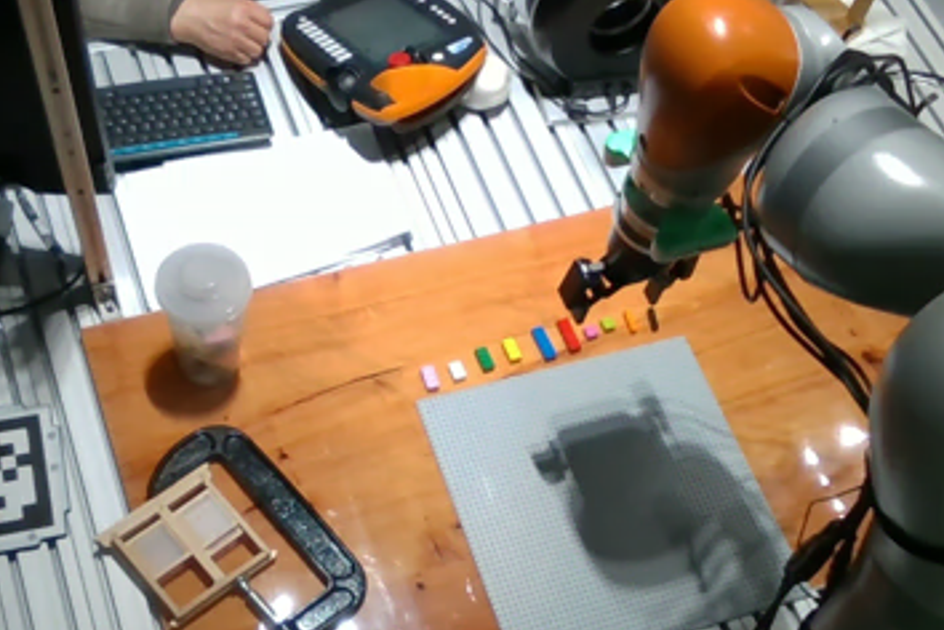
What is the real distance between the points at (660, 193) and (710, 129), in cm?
11.8
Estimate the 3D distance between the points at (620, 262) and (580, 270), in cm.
4.2
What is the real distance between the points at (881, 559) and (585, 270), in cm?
47.7
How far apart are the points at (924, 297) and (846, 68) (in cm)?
24.4
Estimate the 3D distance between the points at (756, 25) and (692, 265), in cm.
36.2
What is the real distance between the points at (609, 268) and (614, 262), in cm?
1.0
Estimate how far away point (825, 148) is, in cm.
85.1
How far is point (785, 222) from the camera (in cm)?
87.7
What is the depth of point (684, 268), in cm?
130.4
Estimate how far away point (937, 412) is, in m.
0.712
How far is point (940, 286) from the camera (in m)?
0.829
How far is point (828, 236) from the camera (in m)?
0.841
